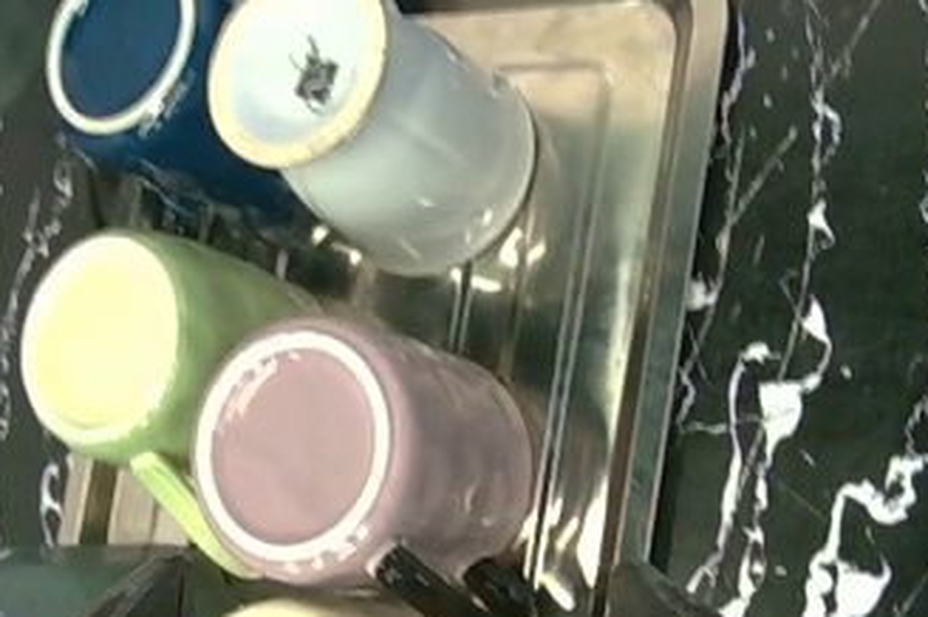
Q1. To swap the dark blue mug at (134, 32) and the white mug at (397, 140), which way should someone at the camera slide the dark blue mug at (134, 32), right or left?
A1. right

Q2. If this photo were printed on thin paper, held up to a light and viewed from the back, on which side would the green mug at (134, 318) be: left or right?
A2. right

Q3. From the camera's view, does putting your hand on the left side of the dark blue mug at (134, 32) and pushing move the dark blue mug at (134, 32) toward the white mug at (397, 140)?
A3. yes

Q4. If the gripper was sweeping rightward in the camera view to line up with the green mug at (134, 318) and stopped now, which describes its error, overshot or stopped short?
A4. overshot

